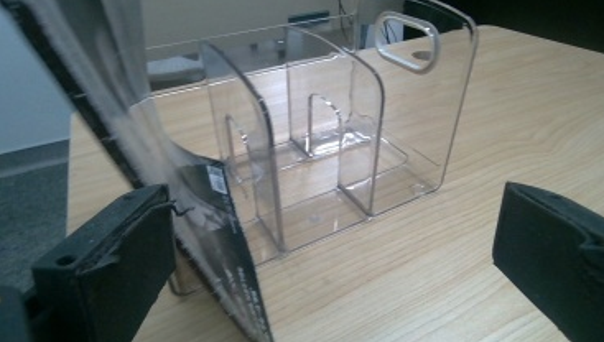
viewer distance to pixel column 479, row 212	0.298 metres
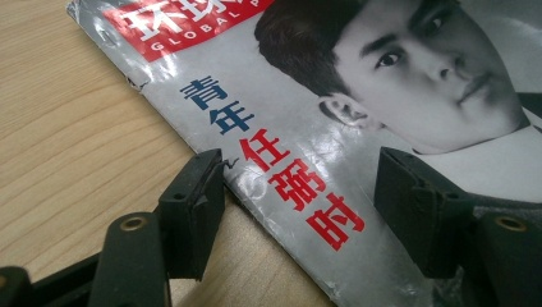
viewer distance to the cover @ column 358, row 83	0.133 metres
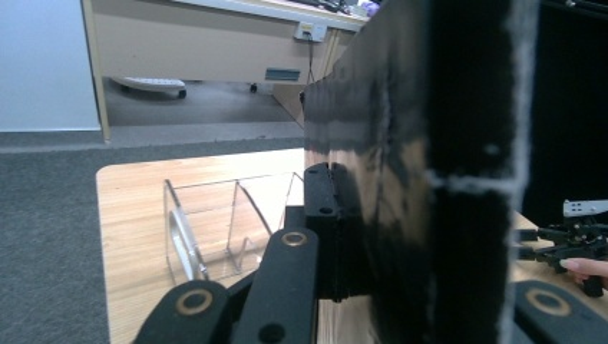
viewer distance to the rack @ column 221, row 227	0.448 metres
